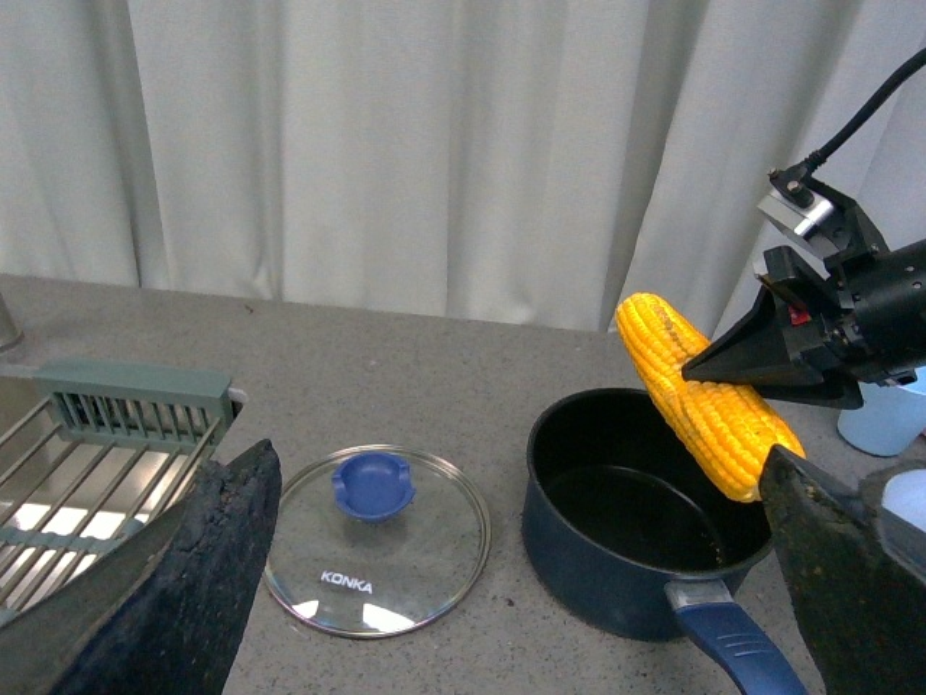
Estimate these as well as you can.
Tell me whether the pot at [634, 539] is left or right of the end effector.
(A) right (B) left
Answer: (A)
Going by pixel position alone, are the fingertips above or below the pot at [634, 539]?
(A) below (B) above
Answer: (B)
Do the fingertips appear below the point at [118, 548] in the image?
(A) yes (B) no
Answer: (B)
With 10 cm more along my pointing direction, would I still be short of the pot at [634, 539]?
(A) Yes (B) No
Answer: (A)
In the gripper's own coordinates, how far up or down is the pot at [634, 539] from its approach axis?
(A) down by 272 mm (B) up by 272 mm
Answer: (A)
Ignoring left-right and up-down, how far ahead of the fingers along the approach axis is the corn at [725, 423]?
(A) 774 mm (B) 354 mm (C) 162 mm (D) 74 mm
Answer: (C)
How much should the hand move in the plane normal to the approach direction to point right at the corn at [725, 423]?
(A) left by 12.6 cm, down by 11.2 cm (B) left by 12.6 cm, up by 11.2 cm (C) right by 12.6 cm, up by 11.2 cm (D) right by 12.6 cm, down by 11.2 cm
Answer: (D)
